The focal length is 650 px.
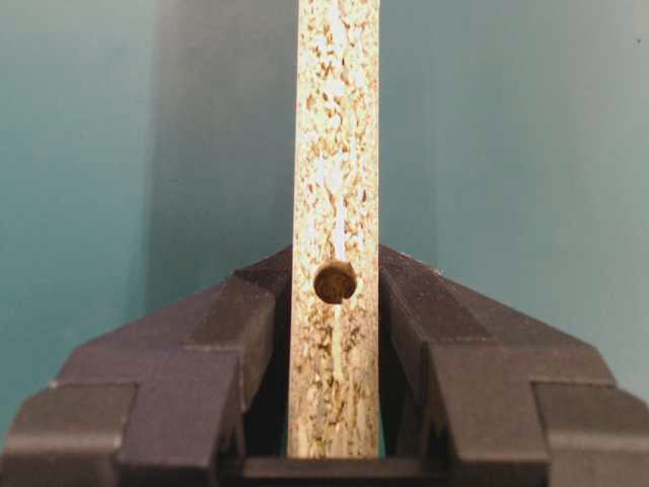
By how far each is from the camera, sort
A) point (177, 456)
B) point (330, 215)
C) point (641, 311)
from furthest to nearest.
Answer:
1. point (641, 311)
2. point (330, 215)
3. point (177, 456)

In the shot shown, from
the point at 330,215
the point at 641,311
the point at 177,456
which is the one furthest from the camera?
the point at 641,311

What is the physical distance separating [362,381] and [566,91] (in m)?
0.09

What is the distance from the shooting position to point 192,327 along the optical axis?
3.63 inches

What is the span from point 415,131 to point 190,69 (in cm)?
5.8

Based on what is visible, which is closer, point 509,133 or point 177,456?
point 177,456

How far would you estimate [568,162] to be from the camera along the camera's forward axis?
0.509 feet

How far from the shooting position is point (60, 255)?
0.505 feet

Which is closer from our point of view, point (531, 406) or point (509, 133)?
point (531, 406)

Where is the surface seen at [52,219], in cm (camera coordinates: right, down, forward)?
(-6.3, -0.5, 15.5)

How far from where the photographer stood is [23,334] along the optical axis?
5.96 inches

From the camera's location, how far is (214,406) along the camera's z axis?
0.235 feet

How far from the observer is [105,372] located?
0.253ft

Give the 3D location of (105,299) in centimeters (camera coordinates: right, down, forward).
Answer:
(-4.9, 1.4, 15.2)

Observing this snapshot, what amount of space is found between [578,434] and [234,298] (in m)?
0.06

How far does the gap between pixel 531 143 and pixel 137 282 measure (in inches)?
3.95

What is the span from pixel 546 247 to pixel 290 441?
77 millimetres

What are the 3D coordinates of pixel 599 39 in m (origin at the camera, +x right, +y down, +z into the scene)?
(0.071, -0.050, 0.160)

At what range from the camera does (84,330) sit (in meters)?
0.15

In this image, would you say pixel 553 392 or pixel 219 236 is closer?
pixel 553 392

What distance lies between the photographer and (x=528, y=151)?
0.511 ft

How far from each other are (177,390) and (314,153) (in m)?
0.06

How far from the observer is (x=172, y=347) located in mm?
83
